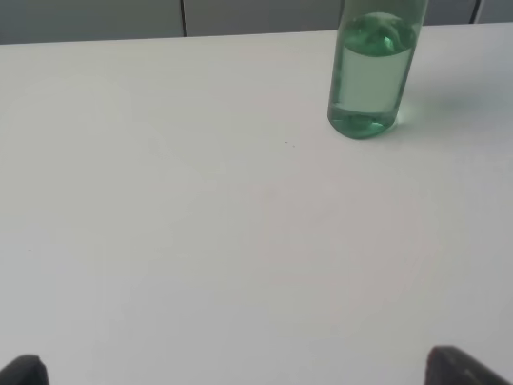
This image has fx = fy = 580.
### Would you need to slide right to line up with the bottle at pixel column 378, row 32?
yes

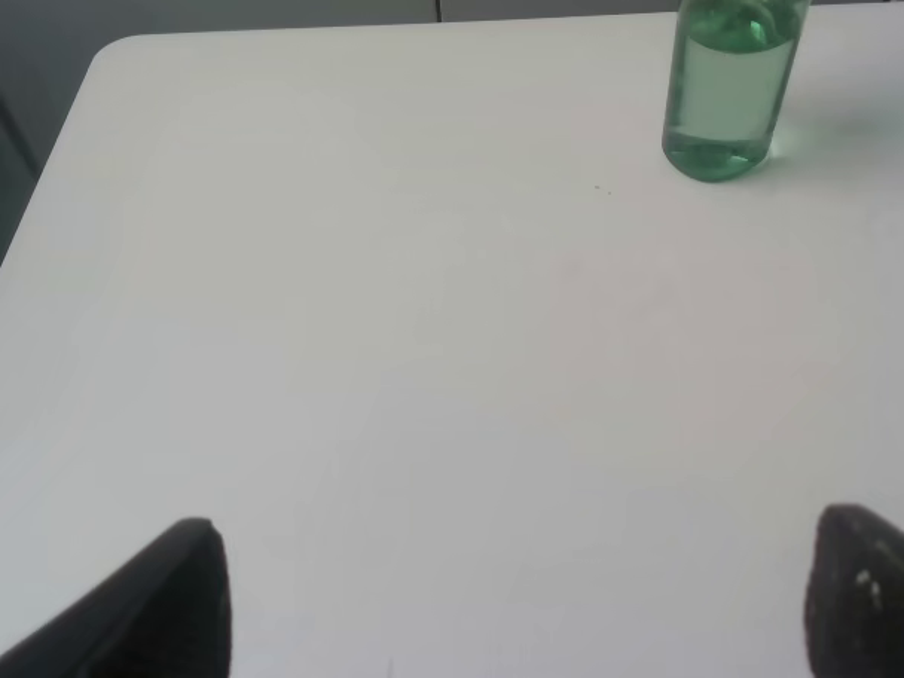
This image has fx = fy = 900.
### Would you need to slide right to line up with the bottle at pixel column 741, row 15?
yes

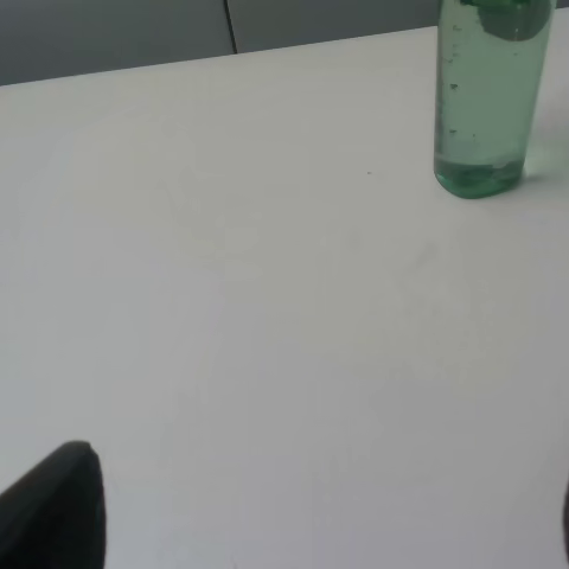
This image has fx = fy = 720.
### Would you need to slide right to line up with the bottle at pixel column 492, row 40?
yes

